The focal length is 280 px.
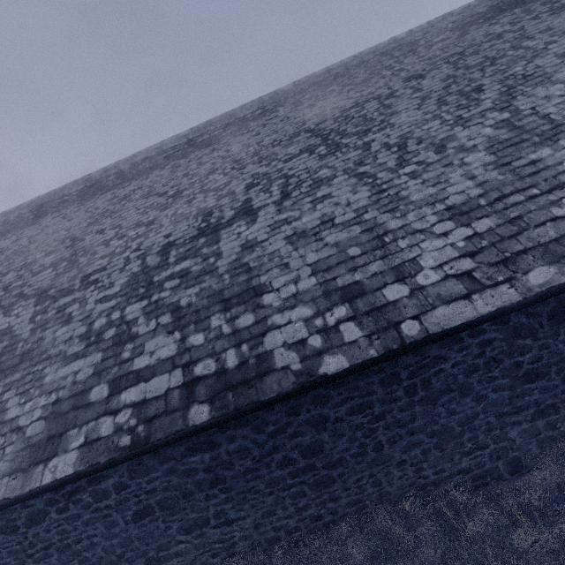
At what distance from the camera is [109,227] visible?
770 cm

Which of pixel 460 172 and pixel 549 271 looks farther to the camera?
pixel 460 172

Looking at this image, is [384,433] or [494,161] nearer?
[384,433]

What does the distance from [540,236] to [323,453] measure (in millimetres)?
4539

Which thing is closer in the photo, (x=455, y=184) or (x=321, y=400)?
(x=321, y=400)

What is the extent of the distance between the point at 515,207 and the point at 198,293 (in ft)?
18.1

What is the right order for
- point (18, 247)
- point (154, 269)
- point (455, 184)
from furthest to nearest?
1. point (18, 247)
2. point (154, 269)
3. point (455, 184)

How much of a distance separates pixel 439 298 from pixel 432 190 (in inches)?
89.1

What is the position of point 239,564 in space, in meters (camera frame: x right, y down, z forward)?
(-0.67, 4.41, 4.42)

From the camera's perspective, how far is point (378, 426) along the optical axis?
421 centimetres

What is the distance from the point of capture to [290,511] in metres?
4.45

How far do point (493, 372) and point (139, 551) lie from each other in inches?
242

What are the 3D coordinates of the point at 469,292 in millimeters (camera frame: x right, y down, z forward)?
(2608, 142, 3945)

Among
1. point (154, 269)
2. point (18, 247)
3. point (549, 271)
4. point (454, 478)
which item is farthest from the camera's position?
point (18, 247)

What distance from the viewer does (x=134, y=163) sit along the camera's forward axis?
9.35 meters

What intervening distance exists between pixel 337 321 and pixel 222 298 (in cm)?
208

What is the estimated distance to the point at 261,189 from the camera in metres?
6.61

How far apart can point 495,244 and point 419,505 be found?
13.9 feet

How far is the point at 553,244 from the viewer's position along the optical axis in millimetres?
4008

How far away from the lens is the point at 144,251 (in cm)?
658

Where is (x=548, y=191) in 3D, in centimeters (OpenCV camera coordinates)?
(423, -145, 449)

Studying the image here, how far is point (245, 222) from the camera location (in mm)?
6082

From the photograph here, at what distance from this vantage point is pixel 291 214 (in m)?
5.77
